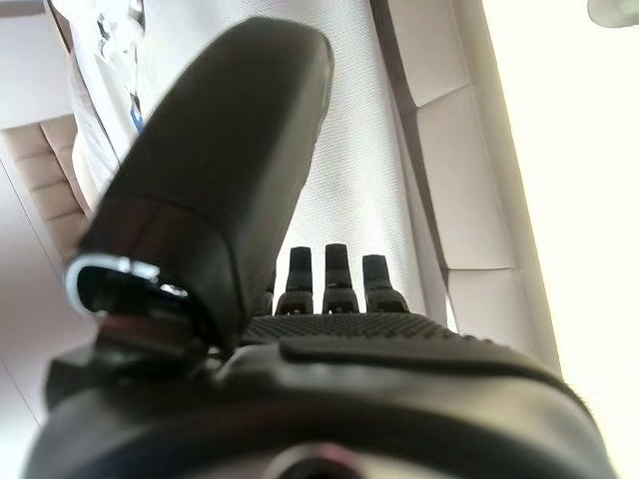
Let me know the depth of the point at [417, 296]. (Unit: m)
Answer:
The point at [417, 296] sits about 0.427 metres away.
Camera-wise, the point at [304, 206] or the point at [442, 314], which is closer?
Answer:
The point at [304, 206] is closer to the camera.
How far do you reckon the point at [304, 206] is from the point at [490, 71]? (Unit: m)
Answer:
They're about 0.273 metres apart.
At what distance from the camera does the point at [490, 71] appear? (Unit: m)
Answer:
About 0.361 metres.
